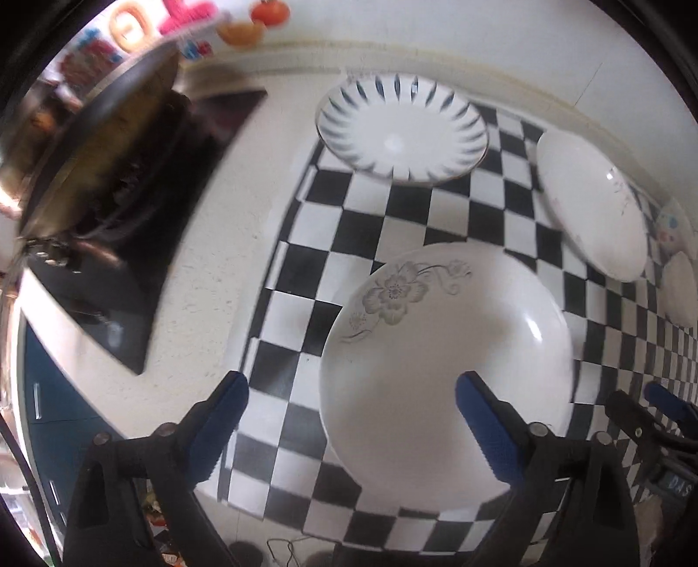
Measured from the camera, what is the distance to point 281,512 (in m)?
0.184

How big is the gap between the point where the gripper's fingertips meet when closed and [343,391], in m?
0.068

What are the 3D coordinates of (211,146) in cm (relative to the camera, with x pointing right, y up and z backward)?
(-18.1, 19.3, -27.2)

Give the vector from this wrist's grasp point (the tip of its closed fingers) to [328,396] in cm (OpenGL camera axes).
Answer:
(-1.6, -3.7, -5.0)

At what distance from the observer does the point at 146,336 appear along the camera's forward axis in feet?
0.738

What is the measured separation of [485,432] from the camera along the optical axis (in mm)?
74

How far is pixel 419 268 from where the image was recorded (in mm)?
203

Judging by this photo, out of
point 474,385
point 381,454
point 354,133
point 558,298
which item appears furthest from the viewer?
point 354,133

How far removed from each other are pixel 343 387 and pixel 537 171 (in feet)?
1.009

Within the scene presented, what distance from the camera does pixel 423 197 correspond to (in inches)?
9.40

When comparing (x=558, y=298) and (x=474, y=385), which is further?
(x=558, y=298)

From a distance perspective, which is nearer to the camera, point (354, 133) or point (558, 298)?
point (558, 298)

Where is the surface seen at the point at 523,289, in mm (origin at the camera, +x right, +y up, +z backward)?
(149, 5, -196)

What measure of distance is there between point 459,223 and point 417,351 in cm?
12.6

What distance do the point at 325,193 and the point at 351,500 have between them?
288mm

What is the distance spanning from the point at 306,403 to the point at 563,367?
0.224 m

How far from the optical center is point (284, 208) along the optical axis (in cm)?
24.4

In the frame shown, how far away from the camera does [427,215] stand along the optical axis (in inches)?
9.24

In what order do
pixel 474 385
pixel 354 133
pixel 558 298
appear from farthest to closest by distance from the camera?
pixel 354 133 > pixel 558 298 > pixel 474 385

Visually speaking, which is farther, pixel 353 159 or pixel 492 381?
pixel 353 159

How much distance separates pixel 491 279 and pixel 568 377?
11.4 centimetres

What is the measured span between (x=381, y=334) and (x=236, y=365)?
0.427 ft

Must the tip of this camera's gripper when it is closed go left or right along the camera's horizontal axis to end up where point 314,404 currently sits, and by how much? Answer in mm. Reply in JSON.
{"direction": "left", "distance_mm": 30}

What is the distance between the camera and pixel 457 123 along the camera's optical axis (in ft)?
0.811

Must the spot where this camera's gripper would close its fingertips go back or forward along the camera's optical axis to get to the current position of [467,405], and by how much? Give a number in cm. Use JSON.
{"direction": "back", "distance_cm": 3.9}

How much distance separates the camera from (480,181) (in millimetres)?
240

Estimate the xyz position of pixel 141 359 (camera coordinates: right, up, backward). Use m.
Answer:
(-0.231, -0.070, -0.220)
